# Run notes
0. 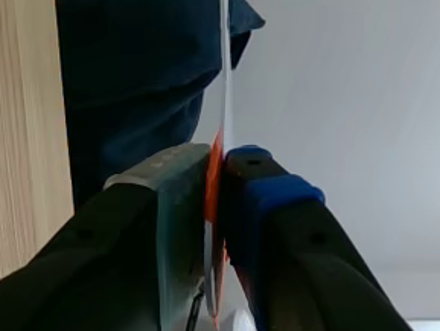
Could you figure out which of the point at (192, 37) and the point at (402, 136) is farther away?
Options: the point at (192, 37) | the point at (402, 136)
the point at (402, 136)
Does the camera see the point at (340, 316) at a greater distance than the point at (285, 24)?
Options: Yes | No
No
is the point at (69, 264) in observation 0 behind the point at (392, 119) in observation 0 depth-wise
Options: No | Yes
No
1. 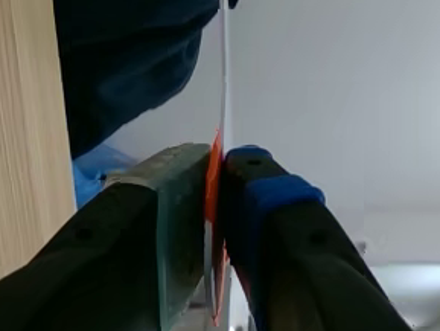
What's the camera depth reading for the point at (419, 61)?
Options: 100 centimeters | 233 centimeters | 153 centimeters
153 centimeters
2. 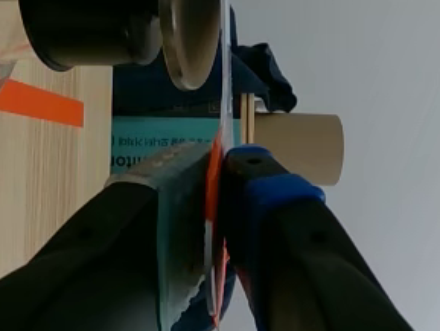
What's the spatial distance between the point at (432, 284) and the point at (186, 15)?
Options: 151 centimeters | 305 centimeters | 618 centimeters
151 centimeters
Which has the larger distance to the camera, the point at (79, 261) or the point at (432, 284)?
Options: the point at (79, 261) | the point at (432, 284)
the point at (432, 284)
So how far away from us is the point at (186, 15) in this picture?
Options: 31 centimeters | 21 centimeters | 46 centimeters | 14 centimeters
14 centimeters
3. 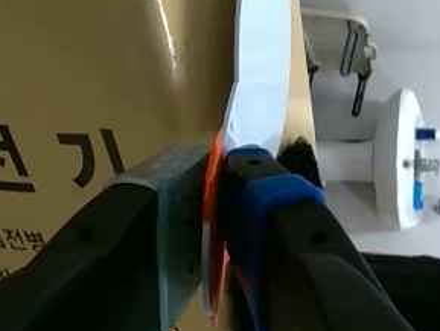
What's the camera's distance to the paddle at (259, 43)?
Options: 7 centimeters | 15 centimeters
15 centimeters
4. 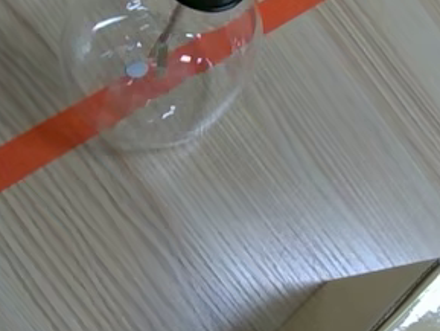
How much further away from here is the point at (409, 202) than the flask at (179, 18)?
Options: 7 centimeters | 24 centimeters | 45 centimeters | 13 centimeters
13 centimeters
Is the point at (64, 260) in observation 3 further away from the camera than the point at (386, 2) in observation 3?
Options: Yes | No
No
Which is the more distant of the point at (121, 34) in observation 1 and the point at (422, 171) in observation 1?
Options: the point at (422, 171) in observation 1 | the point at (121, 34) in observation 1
the point at (422, 171) in observation 1
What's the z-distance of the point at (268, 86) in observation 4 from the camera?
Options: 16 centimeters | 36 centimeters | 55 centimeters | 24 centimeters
36 centimeters
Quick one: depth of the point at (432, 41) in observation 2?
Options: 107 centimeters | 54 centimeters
107 centimeters
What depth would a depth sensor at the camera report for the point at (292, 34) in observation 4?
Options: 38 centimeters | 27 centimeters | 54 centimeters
38 centimeters
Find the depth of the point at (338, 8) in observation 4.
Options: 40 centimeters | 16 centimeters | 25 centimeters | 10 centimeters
40 centimeters
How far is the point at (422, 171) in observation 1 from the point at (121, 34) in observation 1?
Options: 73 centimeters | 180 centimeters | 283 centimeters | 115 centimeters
180 centimeters
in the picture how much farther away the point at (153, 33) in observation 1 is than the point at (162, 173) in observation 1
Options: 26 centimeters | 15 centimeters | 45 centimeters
45 centimeters
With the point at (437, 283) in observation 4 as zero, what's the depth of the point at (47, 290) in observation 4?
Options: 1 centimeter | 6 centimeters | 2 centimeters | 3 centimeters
6 centimeters
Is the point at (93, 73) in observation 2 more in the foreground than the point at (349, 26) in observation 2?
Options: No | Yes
Yes
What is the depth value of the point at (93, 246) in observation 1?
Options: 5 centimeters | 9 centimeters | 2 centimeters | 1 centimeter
9 centimeters
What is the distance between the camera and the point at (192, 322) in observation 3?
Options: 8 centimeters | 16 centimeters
16 centimeters
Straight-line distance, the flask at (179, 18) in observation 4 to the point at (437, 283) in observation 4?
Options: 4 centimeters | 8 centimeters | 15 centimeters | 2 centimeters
15 centimeters
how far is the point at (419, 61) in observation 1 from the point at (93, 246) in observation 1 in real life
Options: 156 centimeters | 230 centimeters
156 centimeters
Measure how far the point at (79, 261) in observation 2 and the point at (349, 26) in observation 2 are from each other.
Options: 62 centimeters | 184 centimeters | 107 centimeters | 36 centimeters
107 centimeters
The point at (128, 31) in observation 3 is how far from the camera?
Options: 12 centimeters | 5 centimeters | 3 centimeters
12 centimeters
